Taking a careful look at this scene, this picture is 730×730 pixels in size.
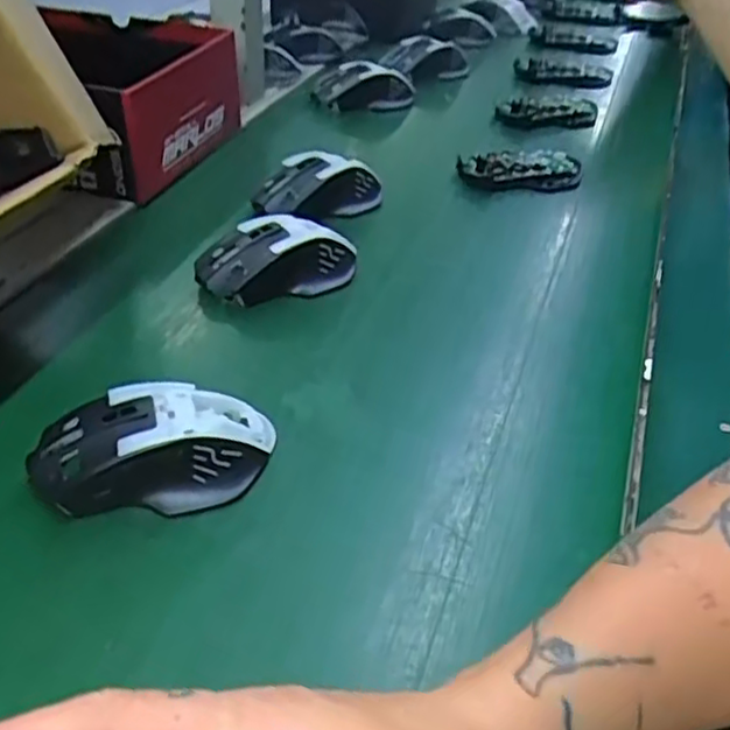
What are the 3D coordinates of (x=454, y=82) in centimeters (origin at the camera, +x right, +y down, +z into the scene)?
(9.8, -31.2, 85.7)

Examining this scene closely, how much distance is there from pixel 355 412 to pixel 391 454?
0.112 ft

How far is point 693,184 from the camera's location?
26.75 inches

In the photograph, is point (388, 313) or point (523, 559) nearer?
point (523, 559)

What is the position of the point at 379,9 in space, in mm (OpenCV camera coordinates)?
(19, -472, 1032)

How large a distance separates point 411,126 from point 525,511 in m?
0.52

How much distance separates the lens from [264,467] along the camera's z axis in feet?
1.28

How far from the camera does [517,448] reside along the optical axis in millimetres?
418

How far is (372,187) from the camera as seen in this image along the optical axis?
2.069 feet

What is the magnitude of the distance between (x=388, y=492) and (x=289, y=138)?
19.84 inches

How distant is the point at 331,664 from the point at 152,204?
431mm

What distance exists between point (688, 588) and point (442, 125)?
0.62 m

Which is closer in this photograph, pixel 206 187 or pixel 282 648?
pixel 282 648

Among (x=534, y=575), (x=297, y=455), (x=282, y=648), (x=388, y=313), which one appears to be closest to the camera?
(x=282, y=648)

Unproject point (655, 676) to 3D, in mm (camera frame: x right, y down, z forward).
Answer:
(95, 102, 253)

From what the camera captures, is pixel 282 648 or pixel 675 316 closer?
pixel 282 648

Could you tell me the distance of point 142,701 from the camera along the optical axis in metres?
0.20

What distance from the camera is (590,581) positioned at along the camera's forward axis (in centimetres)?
28.4

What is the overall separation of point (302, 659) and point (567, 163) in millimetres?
524

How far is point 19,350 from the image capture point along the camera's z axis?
1.737 feet

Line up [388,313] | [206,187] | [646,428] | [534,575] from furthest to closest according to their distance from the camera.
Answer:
[206,187]
[388,313]
[646,428]
[534,575]

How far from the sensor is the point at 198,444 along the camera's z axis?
1.208 ft

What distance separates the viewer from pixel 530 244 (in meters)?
0.59
